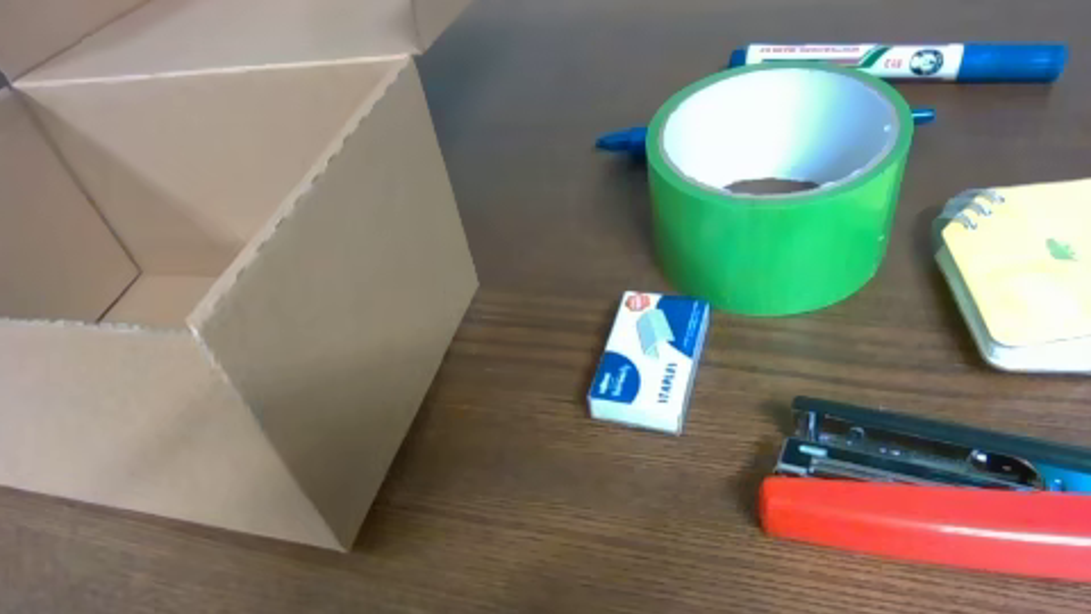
> The blue marker seen at column 898, row 57 is staying where it is; to get the red stapler seen at column 985, row 512 there, must it go farther from the camera or closer to it? Return JSON.
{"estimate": "farther"}
> In the picture, would the red stapler seen at column 985, row 512 be moved right or left to get to the green tape roll seen at column 769, row 251? Return JSON.
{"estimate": "left"}
> In the image, going from the red stapler seen at column 985, row 512 to the blue marker seen at column 898, row 57, is the direction up or down? Return JSON.
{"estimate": "up"}
> Compared with the green tape roll seen at column 769, row 251, is the blue marker seen at column 898, row 57 down or up in the picture? Return JSON.
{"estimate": "up"}
> If the fingers spread to 4 centimeters, is the green tape roll seen at column 769, row 251 narrow enough for them? Return JSON.
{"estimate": false}
